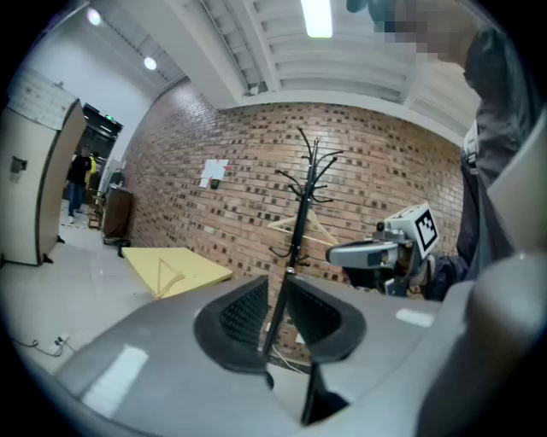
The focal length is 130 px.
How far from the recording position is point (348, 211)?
0.806 m

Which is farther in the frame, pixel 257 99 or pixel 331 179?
pixel 257 99

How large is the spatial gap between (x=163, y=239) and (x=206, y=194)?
2.727 feet

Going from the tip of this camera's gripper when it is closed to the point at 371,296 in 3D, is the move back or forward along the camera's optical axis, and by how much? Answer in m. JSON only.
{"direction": "back", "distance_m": 0.053}

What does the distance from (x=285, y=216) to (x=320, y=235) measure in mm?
282

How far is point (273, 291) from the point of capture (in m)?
0.849

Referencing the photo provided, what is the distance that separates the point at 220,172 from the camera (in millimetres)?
1137

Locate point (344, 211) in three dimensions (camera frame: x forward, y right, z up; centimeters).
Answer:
(81.3, 47.1, 2.2)

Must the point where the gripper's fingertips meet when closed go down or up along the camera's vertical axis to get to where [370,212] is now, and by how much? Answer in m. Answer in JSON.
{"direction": "up", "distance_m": 0.070}

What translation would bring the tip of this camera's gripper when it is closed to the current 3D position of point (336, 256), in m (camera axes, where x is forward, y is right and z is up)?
(0.054, 0.076, -0.005)

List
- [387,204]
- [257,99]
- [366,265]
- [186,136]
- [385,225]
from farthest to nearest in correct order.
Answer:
[186,136]
[257,99]
[387,204]
[385,225]
[366,265]

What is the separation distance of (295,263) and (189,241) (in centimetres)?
107.1

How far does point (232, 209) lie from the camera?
1.040m

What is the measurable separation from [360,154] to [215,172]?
1266 mm

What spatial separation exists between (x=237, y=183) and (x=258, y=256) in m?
0.633

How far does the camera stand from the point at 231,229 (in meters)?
1.014

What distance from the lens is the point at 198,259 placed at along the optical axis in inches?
38.19

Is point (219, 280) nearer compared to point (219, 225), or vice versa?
point (219, 280)

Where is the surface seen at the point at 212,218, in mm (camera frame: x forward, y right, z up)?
(1081, -556, -32)

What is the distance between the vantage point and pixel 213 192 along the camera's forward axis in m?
1.123

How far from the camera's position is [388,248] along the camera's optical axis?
14.2cm

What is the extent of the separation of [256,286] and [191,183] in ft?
4.881

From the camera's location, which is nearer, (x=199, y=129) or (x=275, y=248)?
(x=275, y=248)

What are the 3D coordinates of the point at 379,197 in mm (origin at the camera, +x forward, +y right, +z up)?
(758, 733, 119)

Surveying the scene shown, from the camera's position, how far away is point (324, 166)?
0.896m

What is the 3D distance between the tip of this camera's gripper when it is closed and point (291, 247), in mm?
539

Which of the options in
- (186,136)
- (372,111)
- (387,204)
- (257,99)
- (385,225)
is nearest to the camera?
(385,225)
